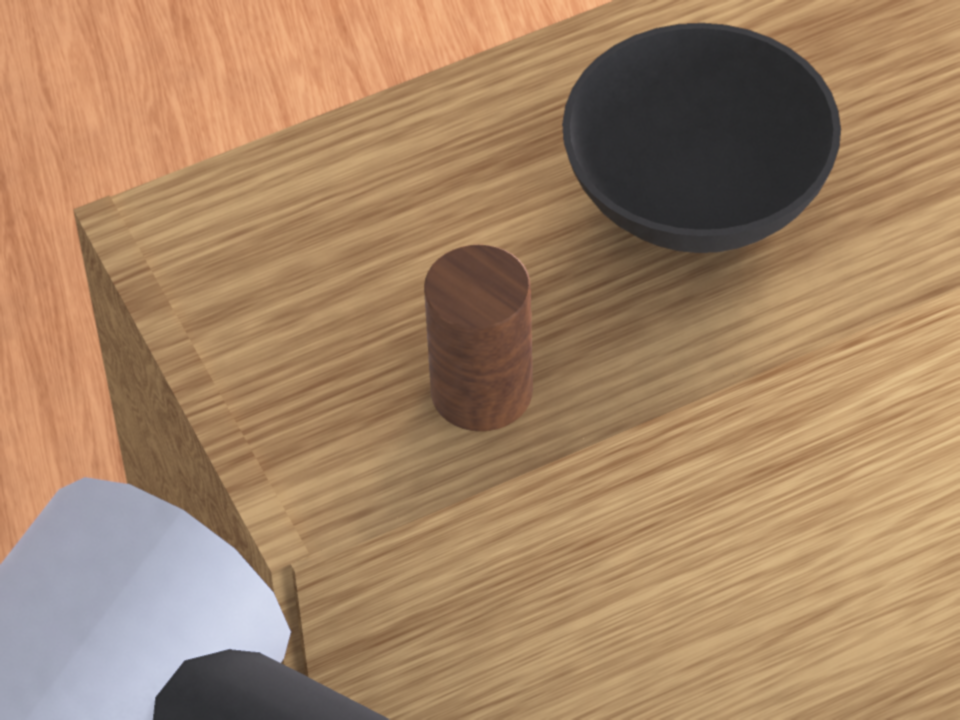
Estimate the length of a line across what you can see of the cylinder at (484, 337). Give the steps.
Physical span: about 3.8 cm
Edge pixels: (427, 339), (531, 336)
Span in pixels = sqrt((531 - 427)^2 + (339 - 336)^2) = 104 px
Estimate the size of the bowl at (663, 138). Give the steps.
Physical span: about 10.5 cm
Edge pixels: (563, 138), (839, 138)
Span in pixels = 839 - 563 = 276 px
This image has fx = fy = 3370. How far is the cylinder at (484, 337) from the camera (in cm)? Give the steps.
Distance = focal length * physical span / span in pixels = 3370 * 3.8 / 104 = 123.1 cm
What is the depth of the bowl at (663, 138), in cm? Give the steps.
Distance = focal length * physical span / span in pixels = 3370 * 10.5 / 276 = 128.2 cm
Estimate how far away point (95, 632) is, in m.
1.060
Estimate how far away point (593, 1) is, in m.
2.976
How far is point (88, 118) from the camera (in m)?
2.911
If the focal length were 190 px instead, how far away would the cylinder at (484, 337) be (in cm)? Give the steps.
Distance = focal length * physical span / span in pixels = 190 * 3.8 / 104 = 6.9 cm
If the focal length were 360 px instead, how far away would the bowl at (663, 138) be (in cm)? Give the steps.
Distance = focal length * physical span / span in pixels = 360 * 10.5 / 276 = 13.7 cm
